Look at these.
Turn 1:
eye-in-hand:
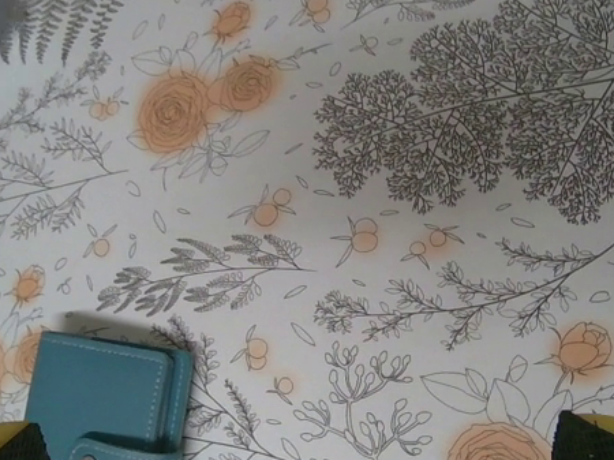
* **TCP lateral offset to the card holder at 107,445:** 8.0 cm left
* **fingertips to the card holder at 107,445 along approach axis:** 9.8 cm
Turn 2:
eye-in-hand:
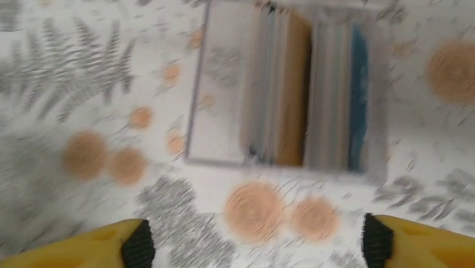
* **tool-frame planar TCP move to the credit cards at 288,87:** 1.9 cm right and 0.6 cm up
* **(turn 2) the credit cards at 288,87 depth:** 17.9 cm
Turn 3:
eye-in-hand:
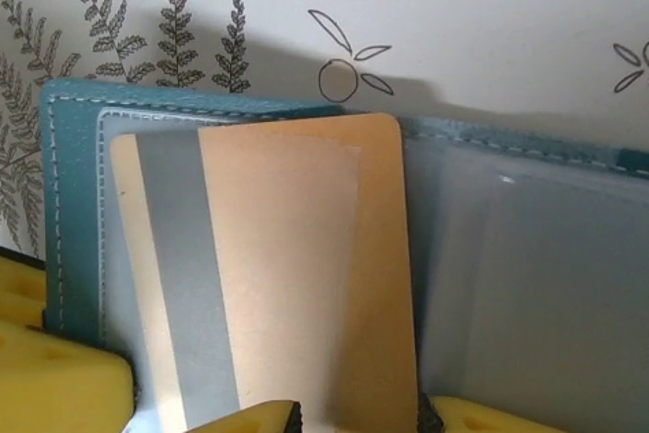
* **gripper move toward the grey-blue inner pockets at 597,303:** 3.3 cm right, 3.0 cm up and 0.7 cm back
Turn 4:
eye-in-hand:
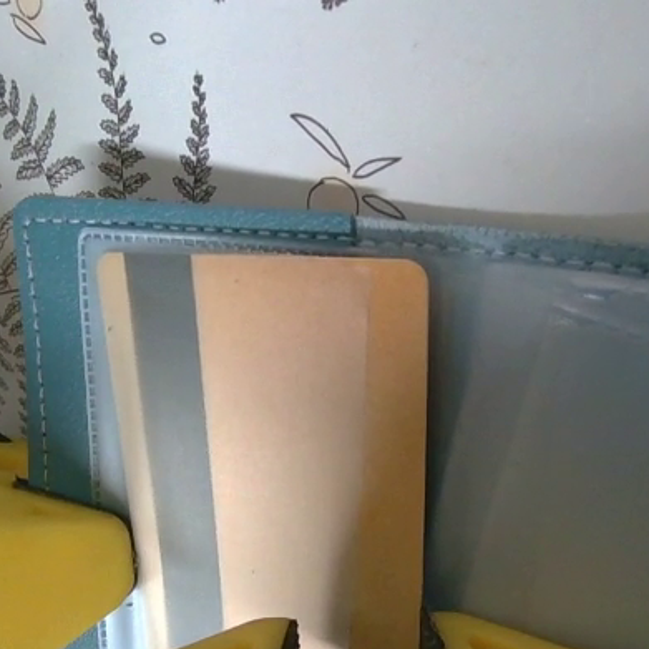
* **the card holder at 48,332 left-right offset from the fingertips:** 5.2 cm left
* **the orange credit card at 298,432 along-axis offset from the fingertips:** 0.9 cm
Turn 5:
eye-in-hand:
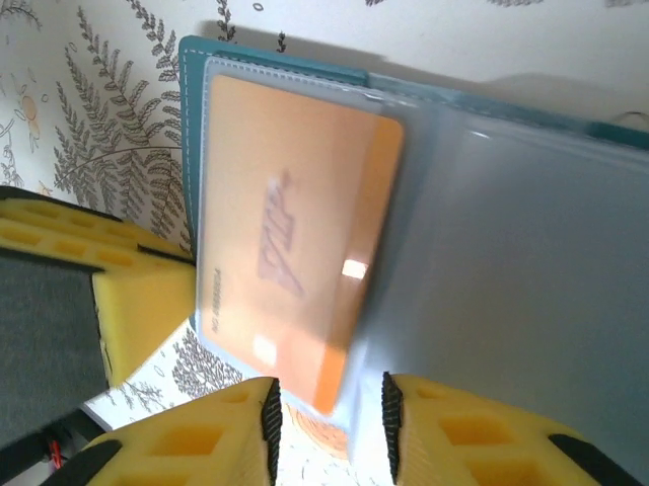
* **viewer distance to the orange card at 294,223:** 10.0 cm
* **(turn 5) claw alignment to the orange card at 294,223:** 0.9 cm left and 3.4 cm up
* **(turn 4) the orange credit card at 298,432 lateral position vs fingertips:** 0.8 cm left
